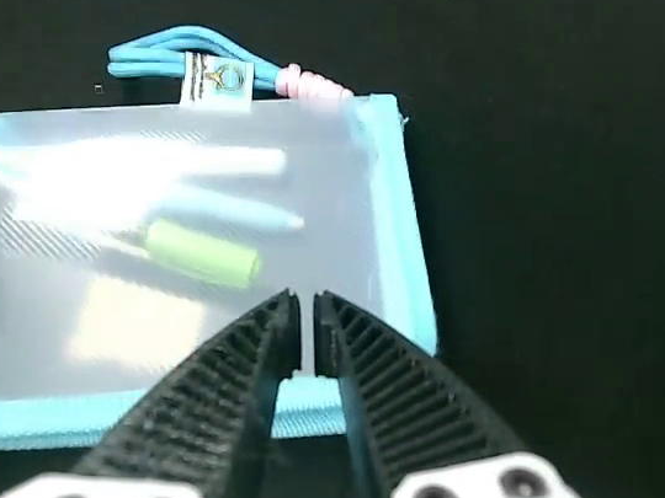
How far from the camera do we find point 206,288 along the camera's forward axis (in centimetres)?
20.7

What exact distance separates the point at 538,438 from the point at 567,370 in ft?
0.09

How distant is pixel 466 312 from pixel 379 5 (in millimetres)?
177

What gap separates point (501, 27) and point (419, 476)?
10.09 inches

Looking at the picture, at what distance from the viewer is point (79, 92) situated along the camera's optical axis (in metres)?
0.26

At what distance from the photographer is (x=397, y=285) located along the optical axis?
0.21m

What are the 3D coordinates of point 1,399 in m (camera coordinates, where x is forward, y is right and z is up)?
(0.186, -0.107, -0.049)

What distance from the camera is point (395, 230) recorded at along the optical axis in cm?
21.6

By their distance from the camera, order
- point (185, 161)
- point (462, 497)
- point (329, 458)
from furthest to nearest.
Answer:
point (185, 161), point (329, 458), point (462, 497)

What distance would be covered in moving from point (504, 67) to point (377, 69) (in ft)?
0.20

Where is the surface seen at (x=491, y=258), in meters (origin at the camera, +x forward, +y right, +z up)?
(0.212, 0.061, -0.004)

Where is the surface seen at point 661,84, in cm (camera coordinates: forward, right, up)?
(25.8, 15.6, 7.8)

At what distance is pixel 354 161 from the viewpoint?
9.31 inches

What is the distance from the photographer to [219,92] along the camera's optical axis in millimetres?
254

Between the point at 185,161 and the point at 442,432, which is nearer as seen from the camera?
the point at 442,432

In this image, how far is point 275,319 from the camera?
0.12m

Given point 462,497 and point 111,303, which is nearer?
point 462,497

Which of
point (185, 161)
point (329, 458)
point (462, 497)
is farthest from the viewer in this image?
point (185, 161)

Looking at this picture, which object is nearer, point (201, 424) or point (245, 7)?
point (201, 424)

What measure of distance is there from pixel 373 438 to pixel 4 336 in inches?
6.27

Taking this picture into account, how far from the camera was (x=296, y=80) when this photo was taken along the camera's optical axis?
10.21 inches

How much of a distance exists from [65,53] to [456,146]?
19.2 cm

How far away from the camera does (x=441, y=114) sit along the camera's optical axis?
0.25 meters
